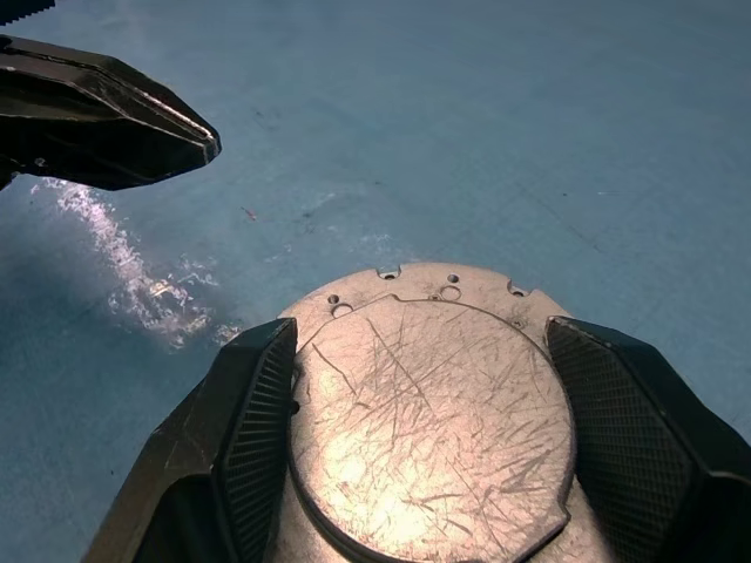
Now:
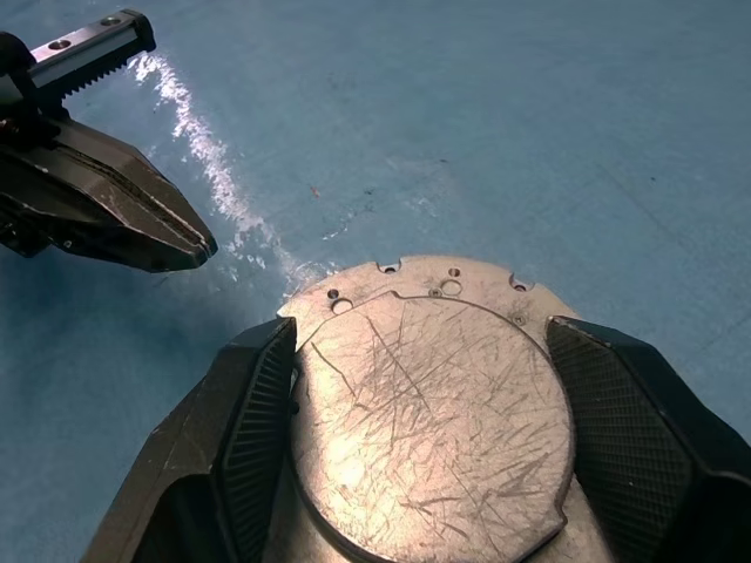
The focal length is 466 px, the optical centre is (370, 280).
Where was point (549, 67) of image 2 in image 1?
[461, 100]
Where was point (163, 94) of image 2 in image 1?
hidden
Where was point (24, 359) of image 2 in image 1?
out of view
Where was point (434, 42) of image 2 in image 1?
[352, 76]
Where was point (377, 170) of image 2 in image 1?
[313, 193]
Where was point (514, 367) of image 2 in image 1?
moved
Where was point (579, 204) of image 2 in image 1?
[507, 218]
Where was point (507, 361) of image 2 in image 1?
moved
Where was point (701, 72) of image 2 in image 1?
[585, 107]
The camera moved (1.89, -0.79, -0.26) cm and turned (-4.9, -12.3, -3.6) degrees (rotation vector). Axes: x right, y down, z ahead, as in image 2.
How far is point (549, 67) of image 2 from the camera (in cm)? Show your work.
Match in image 1: (461, 100)
Lens distortion: small
Corrected for the turn = (461, 100) rotated by (4.9, 12.3, 3.6) degrees = (591, 47)
Disparity in x = 591 − 549 = 42 px
Pixels from centre = 591 − 370 = 221 px
Depth = (focal length × move right − pixels from centre × move ahead) ÷ disparity = (466 × 1.89 − 221 × (-0.26)) ÷ 42 = (880.74 − (-57.46)) ÷ 42 = 938.2 ÷ 42 = 22.3 cm
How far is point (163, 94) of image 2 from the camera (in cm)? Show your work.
Match in image 1: hidden, so can't triangulate
Depth by eye ≈ 28.5 cm
